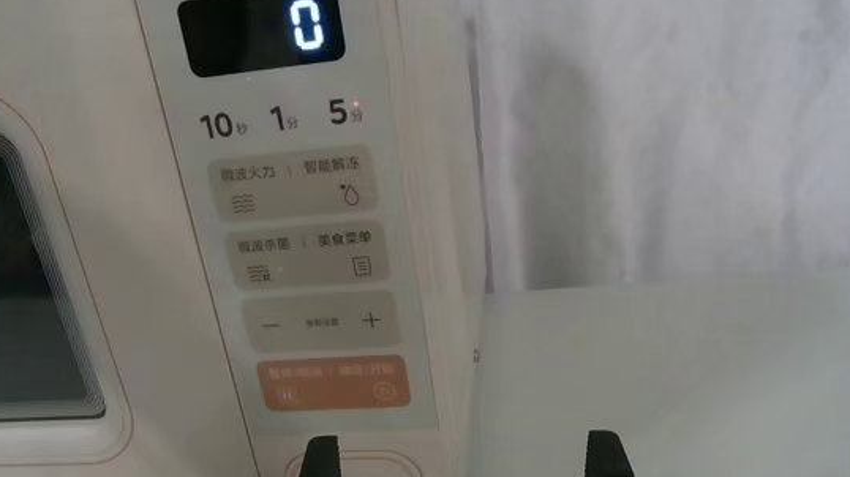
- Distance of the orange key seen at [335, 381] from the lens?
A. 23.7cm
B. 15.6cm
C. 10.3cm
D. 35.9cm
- A. 23.7cm
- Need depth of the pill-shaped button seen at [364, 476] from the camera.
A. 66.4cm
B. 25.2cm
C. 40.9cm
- B. 25.2cm
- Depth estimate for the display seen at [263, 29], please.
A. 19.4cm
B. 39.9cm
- A. 19.4cm
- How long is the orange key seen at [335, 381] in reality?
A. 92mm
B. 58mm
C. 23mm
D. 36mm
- B. 58mm
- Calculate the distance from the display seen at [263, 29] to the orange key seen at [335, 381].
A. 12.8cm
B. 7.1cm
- A. 12.8cm
